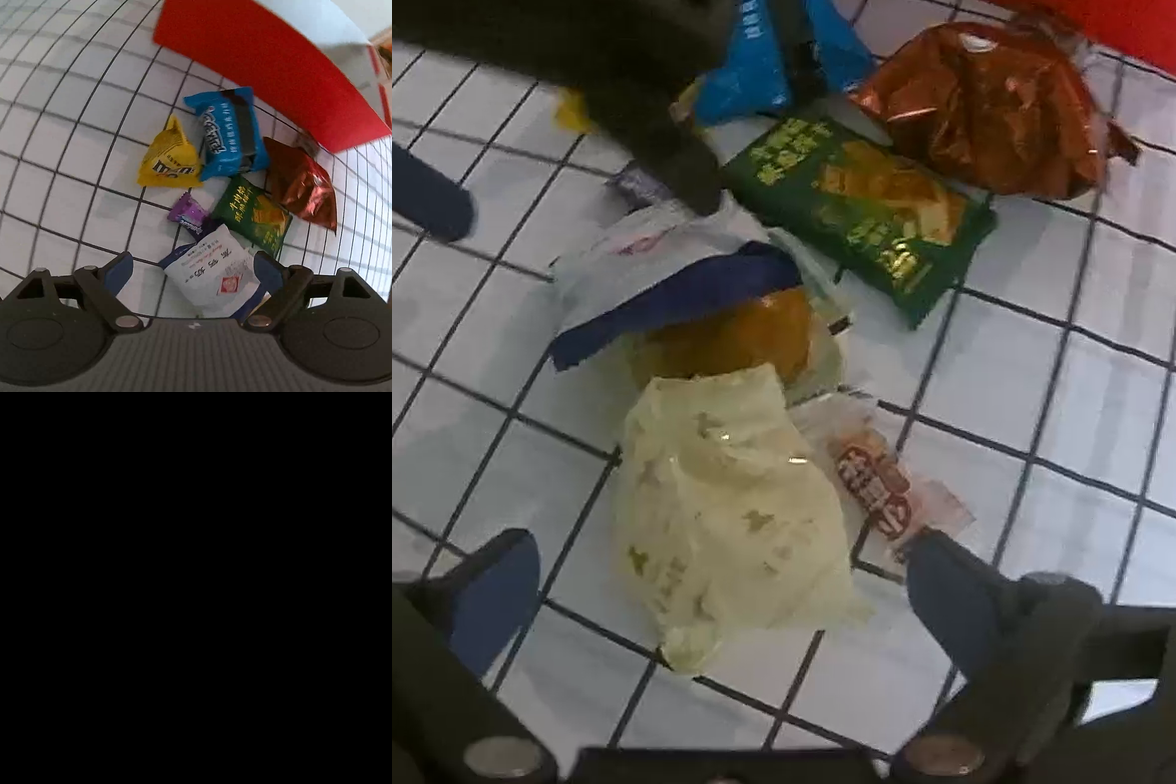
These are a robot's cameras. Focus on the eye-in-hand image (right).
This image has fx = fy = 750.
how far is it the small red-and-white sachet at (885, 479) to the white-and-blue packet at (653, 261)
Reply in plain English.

Best guess: 3.3 in.

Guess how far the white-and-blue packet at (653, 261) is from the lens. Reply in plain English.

It's roughly 7.4 in from the lens.

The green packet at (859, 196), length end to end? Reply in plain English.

About 3.3 in, I think.

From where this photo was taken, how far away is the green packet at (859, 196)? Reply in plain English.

Around 9.2 in.

